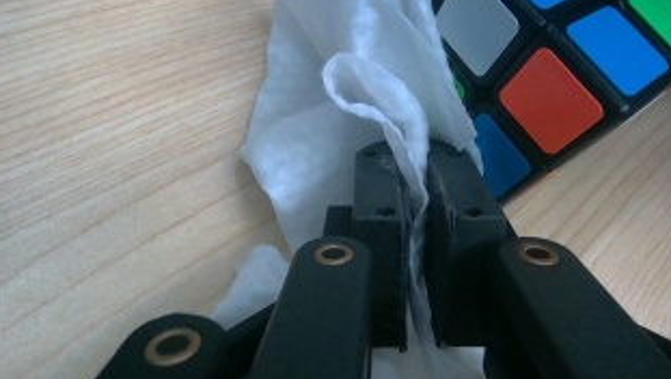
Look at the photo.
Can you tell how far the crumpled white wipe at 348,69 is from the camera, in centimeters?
7.8 cm
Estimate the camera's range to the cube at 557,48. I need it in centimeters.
6.9 cm
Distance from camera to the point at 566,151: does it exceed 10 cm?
Nope
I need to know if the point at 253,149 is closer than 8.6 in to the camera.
Yep
